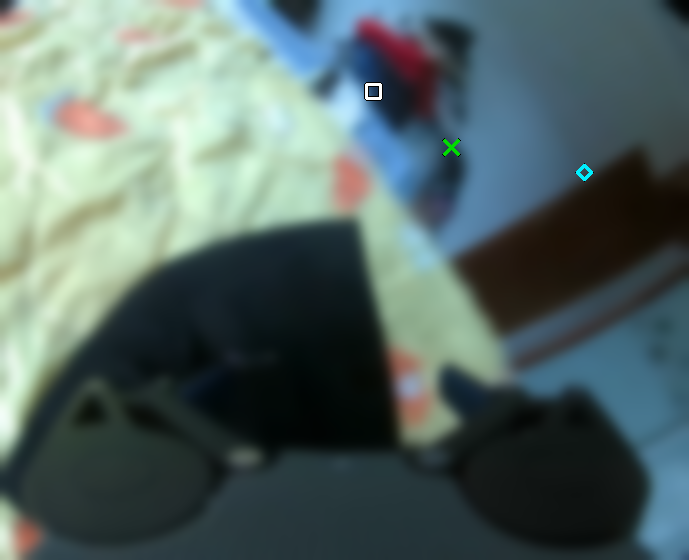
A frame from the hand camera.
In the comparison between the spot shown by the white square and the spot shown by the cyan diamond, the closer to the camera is the spot shown by the white square.
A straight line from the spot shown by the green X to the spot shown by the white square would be 3 feet long.
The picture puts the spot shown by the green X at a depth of 7 feet.
